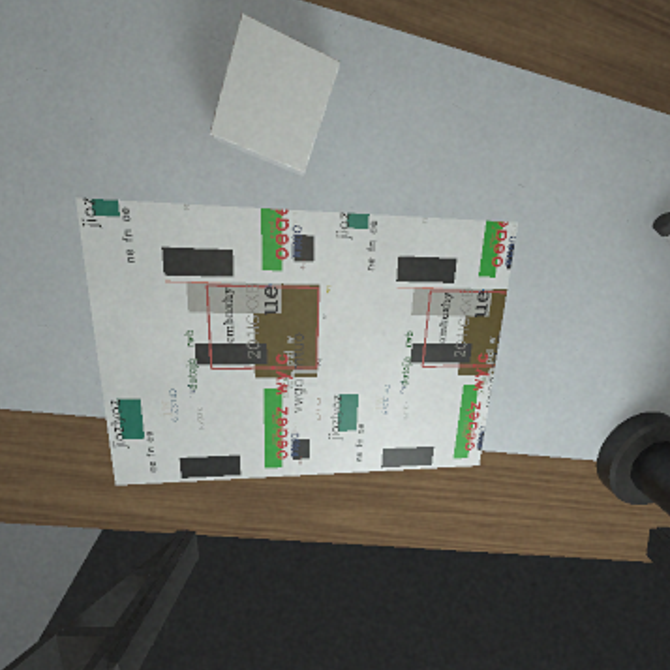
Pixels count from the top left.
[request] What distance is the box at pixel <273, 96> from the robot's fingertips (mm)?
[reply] 224mm
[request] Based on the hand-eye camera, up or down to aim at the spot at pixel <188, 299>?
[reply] up
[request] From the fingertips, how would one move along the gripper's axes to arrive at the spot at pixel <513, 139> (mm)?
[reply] 89mm to the right; 131mm up; 233mm forward
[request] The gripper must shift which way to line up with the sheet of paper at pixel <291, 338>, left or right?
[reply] left
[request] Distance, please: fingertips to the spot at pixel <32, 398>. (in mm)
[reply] 312mm
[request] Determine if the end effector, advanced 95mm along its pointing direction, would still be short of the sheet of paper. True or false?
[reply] true
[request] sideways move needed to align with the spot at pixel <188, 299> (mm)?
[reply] 136mm to the left
